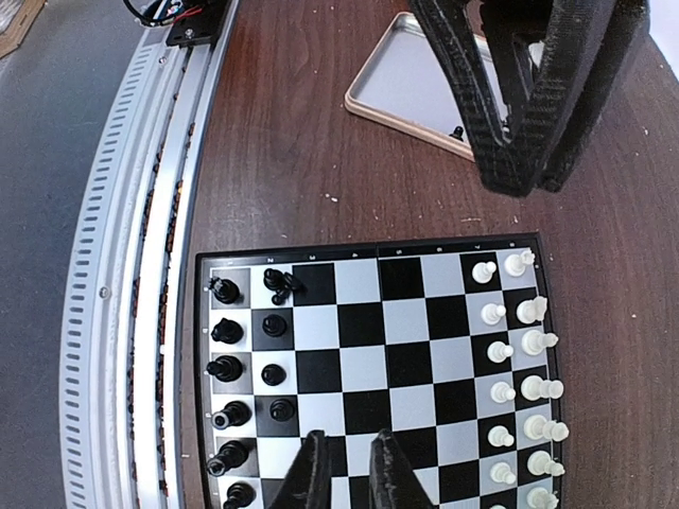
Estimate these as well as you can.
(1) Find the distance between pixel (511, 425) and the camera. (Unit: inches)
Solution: 9.0 in
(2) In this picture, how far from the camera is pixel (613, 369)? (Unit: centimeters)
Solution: 25.3 cm
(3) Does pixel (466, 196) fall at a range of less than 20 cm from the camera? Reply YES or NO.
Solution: NO
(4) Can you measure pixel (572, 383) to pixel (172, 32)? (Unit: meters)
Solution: 0.573 m
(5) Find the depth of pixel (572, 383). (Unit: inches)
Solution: 9.9 in
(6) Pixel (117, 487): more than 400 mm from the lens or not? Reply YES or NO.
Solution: NO
